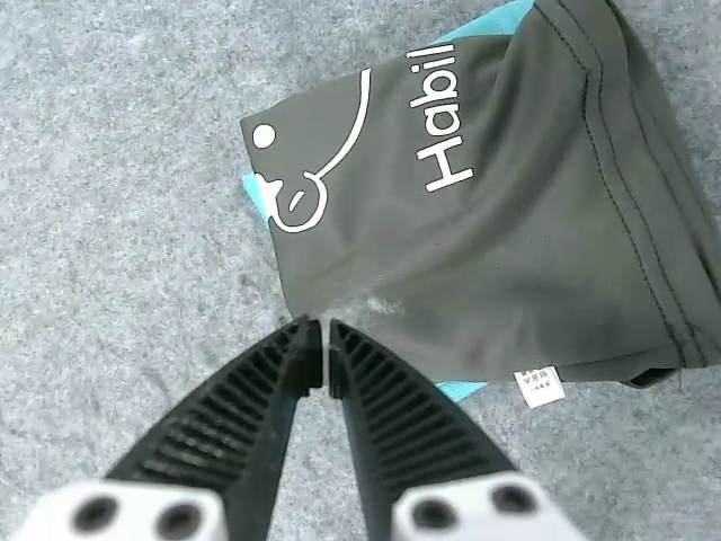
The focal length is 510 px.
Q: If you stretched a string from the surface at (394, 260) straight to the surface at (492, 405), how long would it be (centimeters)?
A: Straight line: 11.4 centimeters.
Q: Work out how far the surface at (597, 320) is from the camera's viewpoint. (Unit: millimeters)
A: Roughly 188 millimeters from the viewpoint.
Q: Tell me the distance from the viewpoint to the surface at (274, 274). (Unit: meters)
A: The depth is 0.287 meters.
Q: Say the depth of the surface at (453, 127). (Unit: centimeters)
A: Roughly 20.1 centimeters.
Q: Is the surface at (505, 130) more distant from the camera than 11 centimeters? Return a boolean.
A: True
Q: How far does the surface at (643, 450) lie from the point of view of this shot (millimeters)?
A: Somewhere near 262 millimeters.
